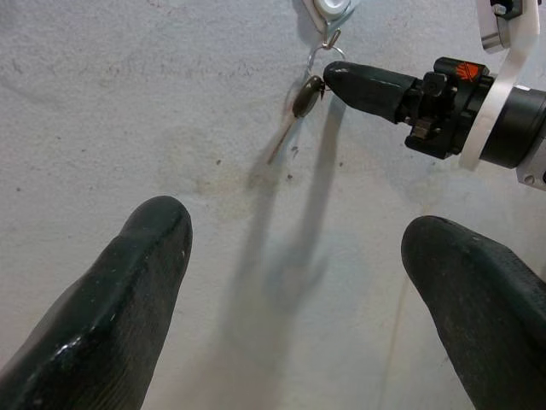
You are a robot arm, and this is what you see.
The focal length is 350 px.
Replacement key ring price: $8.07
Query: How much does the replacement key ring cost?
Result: The replacement key ring costs $8.07.
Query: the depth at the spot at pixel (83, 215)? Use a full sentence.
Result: Looking through the camera, the spot at pixel (83, 215) is about 24.9 cm away.
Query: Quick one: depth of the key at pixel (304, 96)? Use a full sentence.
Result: From the look of it, the key at pixel (304, 96) is 27.4 cm from the camera.
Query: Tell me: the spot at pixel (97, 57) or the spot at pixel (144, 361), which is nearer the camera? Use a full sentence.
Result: For the spot at pixel (97, 57) versus the spot at pixel (144, 361), closer to the camera is the spot at pixel (144, 361).
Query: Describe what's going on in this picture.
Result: Dark, rounded gripper fingers are in view over a pale, speckled surface. One of them, attached to a black mechanical joint, is touching or nearly touching a small bunch of items on a metal ring. Soft shadows fall across the surface below them.
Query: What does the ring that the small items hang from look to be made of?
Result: Shiny metal
